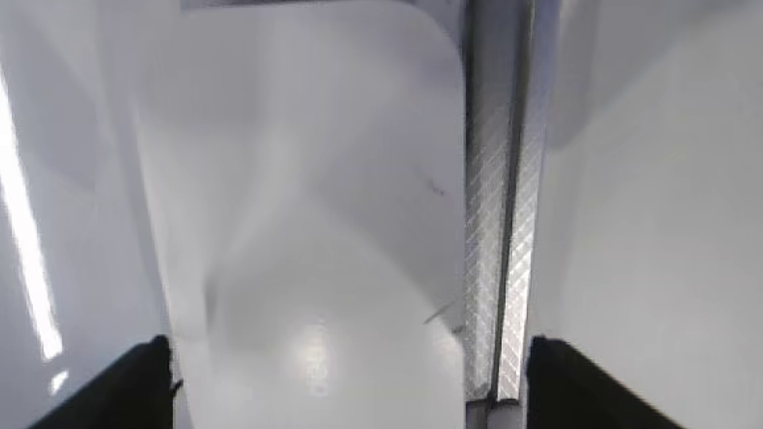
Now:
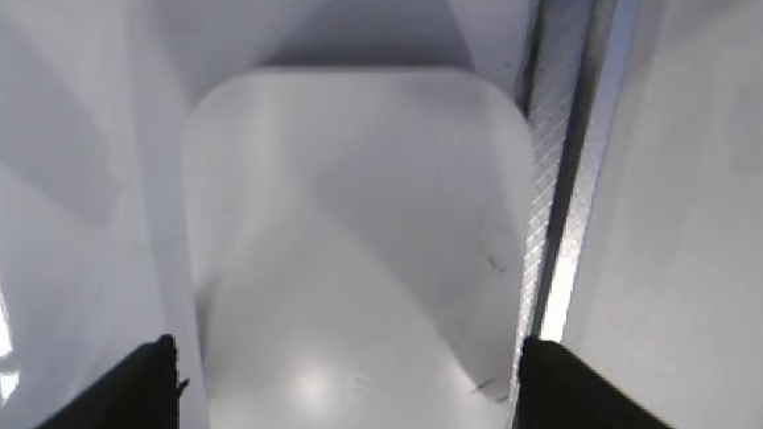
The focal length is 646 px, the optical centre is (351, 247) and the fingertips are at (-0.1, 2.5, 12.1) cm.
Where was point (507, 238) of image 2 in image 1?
[446, 165]
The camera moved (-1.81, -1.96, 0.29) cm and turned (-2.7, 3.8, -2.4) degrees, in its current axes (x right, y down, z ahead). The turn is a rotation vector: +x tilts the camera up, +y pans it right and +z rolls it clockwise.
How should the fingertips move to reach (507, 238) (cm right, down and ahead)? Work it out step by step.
In image 1: (446, 165)
Lens distortion: small
Corrected for the turn = (446, 165) rotated by (2.7, -3.8, 2.4) degrees = (407, 138)
Disparity in x = 407 - 507 = -100 px
Pixels from centre = 407 - 351 = 56 px
Depth = (focal length * move right - pixels from centre * move ahead) / disparity = (646 * (-1.81) - 56 * 0.29) / (-100) = (-1169.26 - 16.24) / (-100) = -1185.5 / (-100) = 11.9 cm
Right of the camera = (x - centre x) * depth / focal length = (507 - 351) * 11.9 / 646 = 2.9 cm
Down from the camera = (y - centre y) * depth / focal length = (238 - 247) * 11.9 / 646 = -0.2 cm
From the fingertips = (right, down, depth) - fingertips = (2.9, -0.2, 11.9) - (-0.1, 2.5, 12.1) = (3.0, -2.7, -0.2) cm
Between the fingers? no
